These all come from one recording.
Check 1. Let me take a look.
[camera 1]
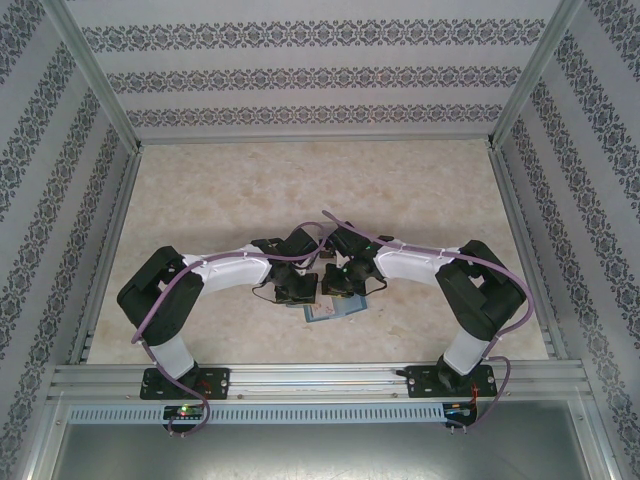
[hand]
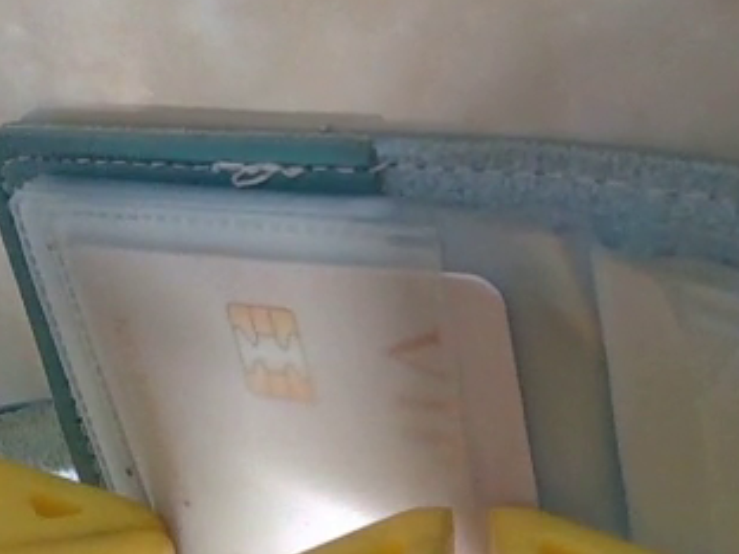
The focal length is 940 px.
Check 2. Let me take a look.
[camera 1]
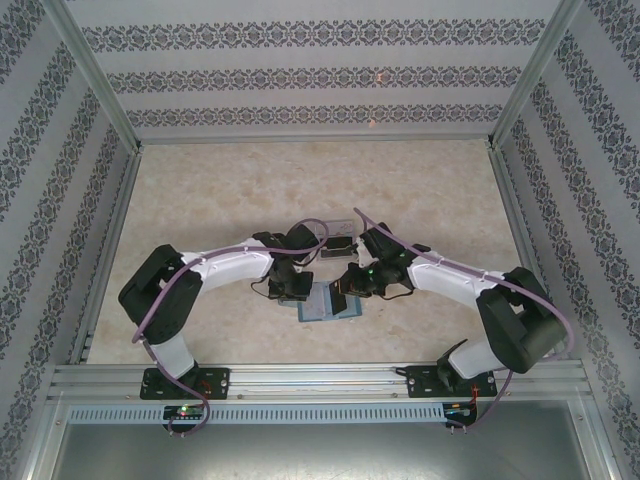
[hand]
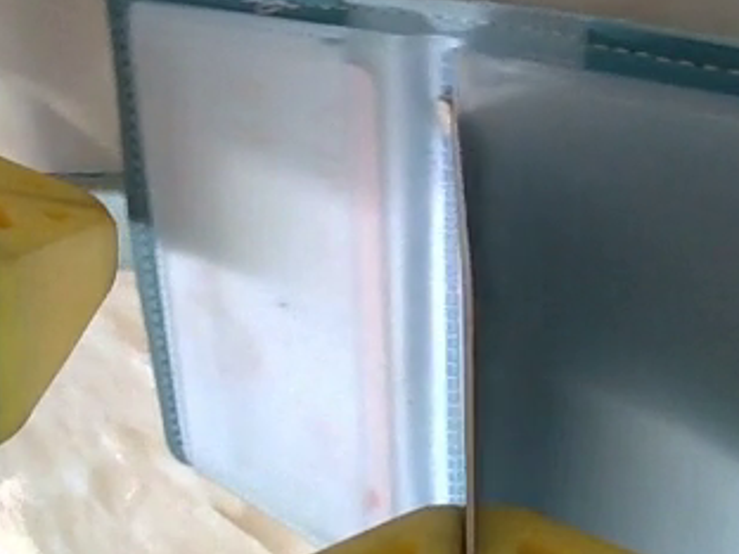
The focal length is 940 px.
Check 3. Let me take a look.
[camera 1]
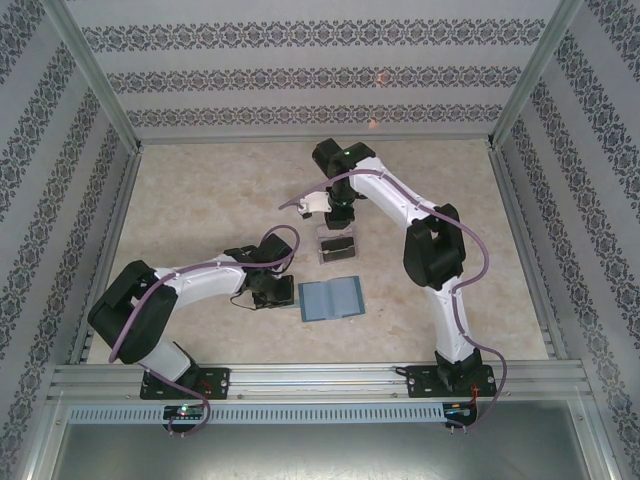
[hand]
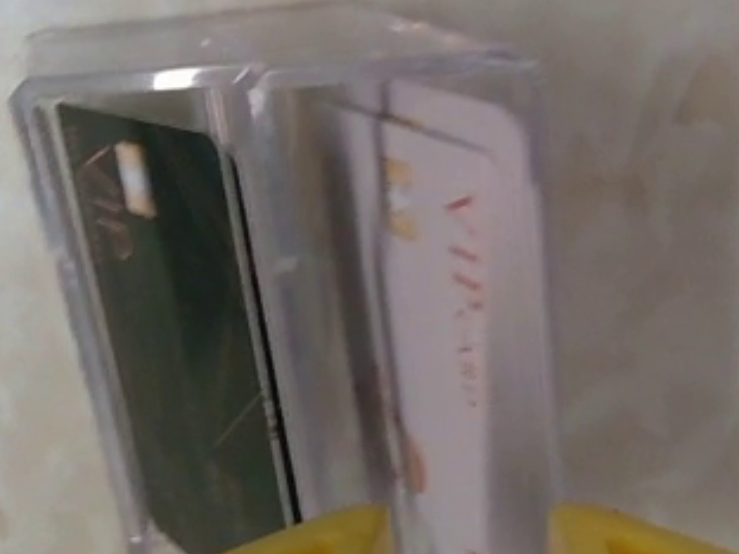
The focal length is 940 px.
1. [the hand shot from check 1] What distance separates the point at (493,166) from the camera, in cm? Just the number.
7.8
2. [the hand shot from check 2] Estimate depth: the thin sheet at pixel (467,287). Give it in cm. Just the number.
12.8
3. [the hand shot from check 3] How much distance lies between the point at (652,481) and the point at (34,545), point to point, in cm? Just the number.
13.0
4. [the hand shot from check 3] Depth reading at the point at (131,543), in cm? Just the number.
19.5
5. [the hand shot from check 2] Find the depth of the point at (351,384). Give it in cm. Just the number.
15.5
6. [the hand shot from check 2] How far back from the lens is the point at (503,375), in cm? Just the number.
13.6
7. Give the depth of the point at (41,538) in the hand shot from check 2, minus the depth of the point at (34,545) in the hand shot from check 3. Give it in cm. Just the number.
8.7
